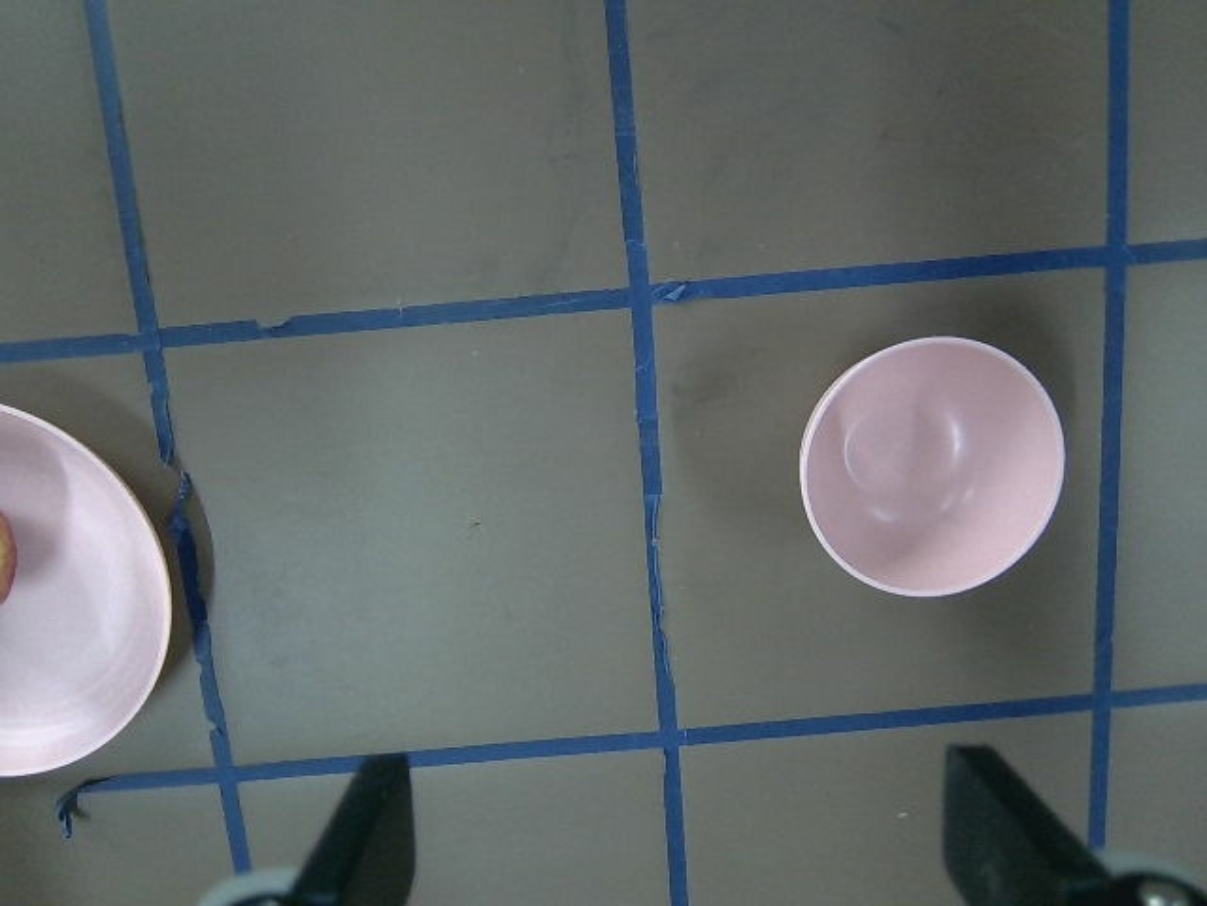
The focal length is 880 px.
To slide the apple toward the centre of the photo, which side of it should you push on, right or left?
left
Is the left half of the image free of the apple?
no
